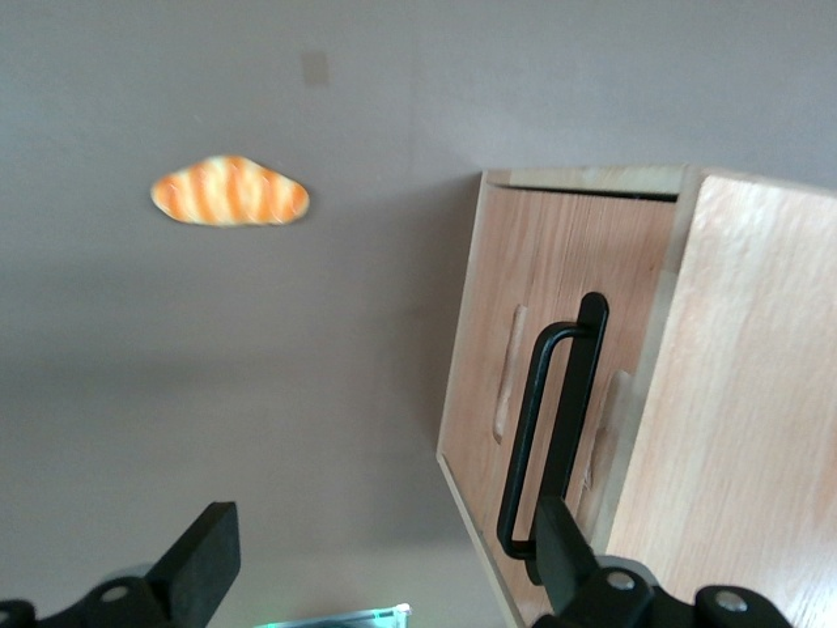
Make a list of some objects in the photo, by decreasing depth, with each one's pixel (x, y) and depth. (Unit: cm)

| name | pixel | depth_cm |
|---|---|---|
| orange striped bread | [228, 190] | 45.6 |
| wooden cabinet | [706, 453] | 26.8 |

